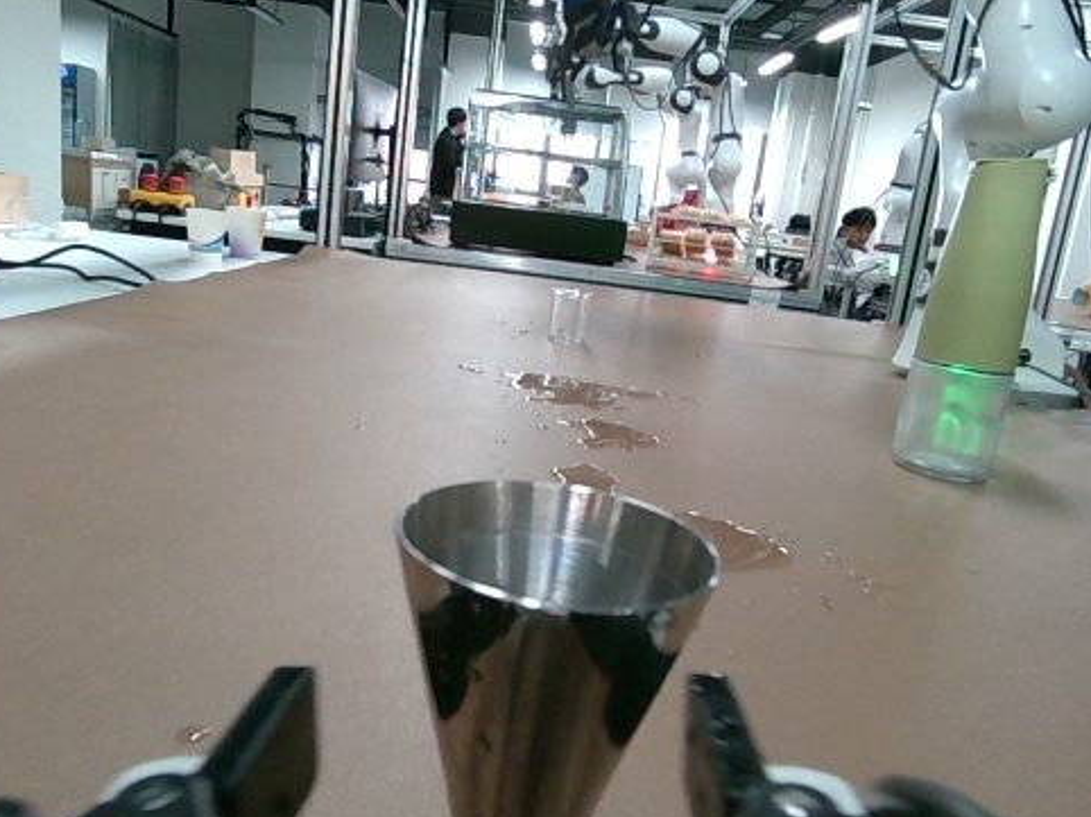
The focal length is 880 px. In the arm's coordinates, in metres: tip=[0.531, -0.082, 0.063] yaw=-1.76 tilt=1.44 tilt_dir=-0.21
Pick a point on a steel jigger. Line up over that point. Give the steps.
Steel jigger: pixel (551, 702)
Where the gripper would land: (499, 734)
Offset right in the picture ≈ 0.008 m
Offset up in the picture ≈ -0.027 m, after correcting for the viewing angle (in raw pixels, the point is above the landing spot)
Picture right, in the arm's axes = (cos(yaw), sin(yaw)) = (cos(-1.76), sin(-1.76)) = (-0.188, -0.982)
Picture up, in the arm's axes = (-sin(yaw), cos(yaw)) = (0.982, -0.188)
Move = offset right · picture right + offset up · picture up = 0.008 · (-0.188, -0.982) + (-0.027) · (0.982, -0.188) = (-0.028, -0.003) m
Target = tip + move = (0.531, -0.082) + (-0.028, -0.003) = (0.503, -0.085) m
Length of the move = √((-0.028)² + (-0.003)²) = 0.028 m
Lined up before the move (within 0.02 m)? 0.028 ≥ 0.02, so no
